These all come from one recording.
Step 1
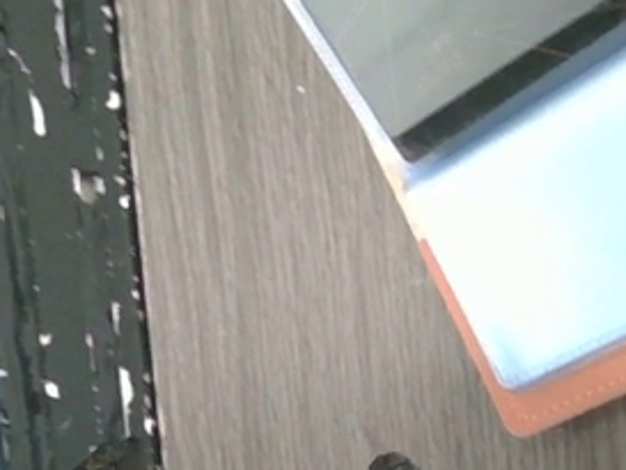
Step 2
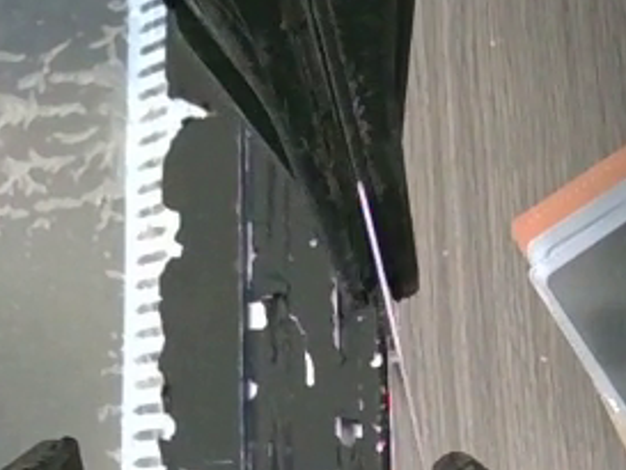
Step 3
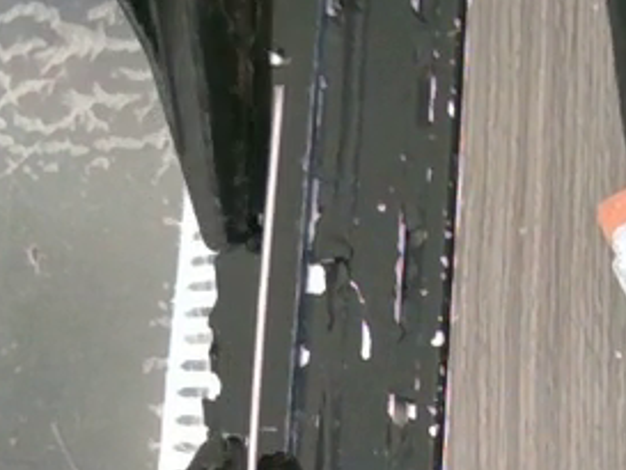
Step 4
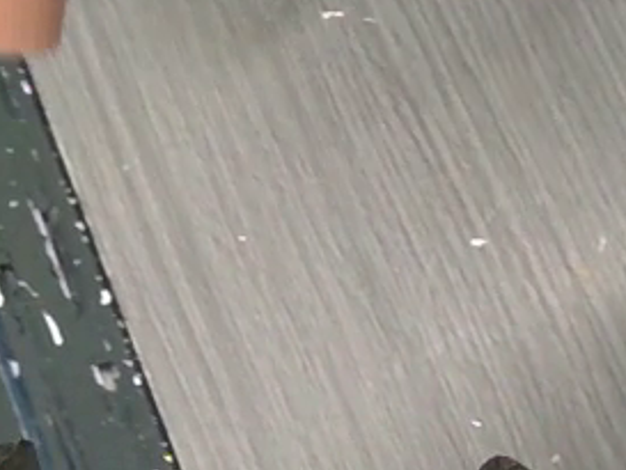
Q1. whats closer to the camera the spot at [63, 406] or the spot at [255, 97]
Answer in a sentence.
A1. The spot at [255, 97] is the nearer one.

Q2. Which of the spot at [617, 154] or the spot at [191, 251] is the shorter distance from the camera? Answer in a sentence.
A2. The spot at [617, 154] is closer to the camera.

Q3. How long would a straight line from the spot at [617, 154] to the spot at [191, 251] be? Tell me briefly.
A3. Roughly 13.8 centimeters in a straight line.

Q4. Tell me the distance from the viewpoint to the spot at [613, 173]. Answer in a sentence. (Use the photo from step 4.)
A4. The camera is 25.2 centimeters from the spot at [613, 173].

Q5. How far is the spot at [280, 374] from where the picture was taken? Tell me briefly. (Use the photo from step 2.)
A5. Close to 37.9 centimeters.

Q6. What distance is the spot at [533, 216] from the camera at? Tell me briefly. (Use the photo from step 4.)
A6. Close to 26.2 centimeters.

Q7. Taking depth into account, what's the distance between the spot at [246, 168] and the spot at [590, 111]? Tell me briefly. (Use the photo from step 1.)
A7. Best guess: 9.9 centimeters.

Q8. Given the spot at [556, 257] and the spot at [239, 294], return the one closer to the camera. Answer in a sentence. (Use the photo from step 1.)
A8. The spot at [556, 257] is closest.

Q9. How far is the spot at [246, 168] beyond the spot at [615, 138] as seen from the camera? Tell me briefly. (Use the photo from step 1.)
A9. About 4.9 centimeters further away.

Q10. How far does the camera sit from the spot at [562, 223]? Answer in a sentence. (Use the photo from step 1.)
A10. The camera is 24.8 centimeters from the spot at [562, 223].

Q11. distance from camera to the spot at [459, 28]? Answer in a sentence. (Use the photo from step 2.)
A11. It's roughly 37.3 centimeters from the lens.

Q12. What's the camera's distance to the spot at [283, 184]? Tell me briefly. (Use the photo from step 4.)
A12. 30.4 centimeters or so.

